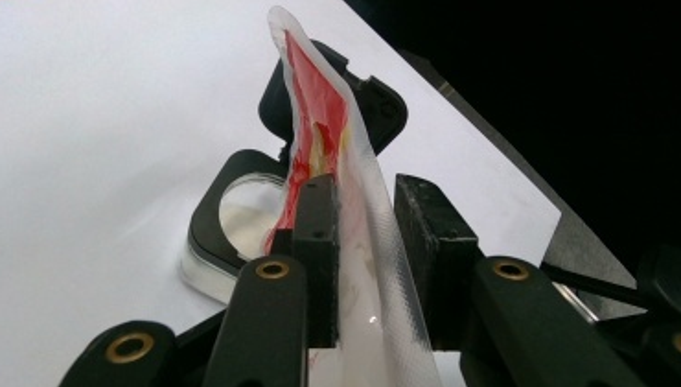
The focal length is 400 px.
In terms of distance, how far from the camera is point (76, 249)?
249 millimetres

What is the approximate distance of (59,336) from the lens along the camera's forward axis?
0.742ft

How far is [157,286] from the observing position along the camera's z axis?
0.856ft

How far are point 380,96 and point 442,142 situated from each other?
0.840ft

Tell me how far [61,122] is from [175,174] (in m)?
0.09

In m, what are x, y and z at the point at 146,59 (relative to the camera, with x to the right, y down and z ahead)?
(-0.164, -0.112, 0.330)

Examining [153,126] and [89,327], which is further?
[153,126]

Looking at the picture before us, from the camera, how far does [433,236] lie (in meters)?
0.08

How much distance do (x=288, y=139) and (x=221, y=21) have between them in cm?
21.2

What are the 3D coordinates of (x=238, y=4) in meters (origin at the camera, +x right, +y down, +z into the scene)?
(-0.103, -0.190, 0.400)

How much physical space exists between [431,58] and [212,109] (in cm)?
84.4

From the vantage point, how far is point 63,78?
293 mm

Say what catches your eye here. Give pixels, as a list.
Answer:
- pouch (341, 194)

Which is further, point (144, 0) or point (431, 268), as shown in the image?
point (144, 0)

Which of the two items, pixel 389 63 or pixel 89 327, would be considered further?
pixel 389 63

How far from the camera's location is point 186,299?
266mm

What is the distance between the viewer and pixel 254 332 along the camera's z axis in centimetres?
5.9

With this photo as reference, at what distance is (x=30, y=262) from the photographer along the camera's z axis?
0.23 meters
